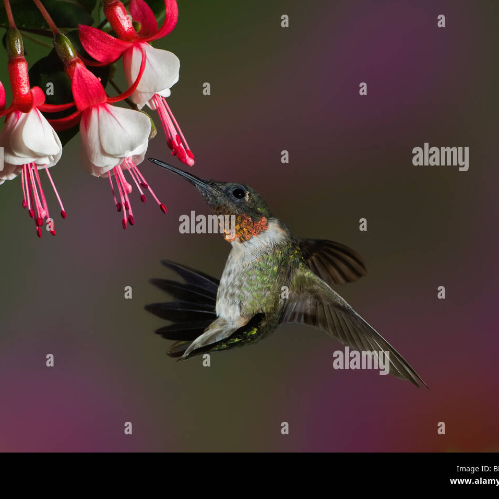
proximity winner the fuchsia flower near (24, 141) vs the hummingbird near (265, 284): fuchsia flower
